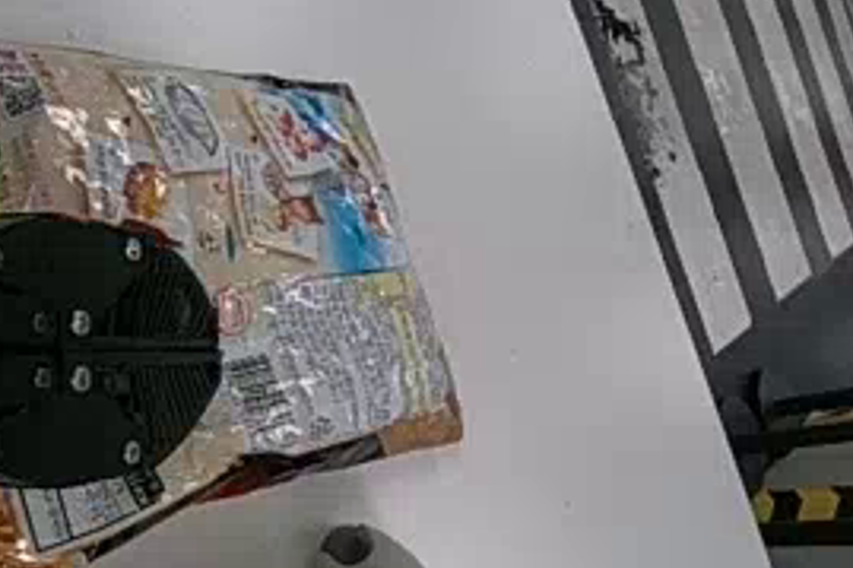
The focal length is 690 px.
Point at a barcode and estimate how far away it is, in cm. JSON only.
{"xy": [261, 398], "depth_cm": 21.7}
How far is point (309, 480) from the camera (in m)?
0.275
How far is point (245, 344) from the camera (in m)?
0.216
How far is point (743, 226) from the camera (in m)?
2.724
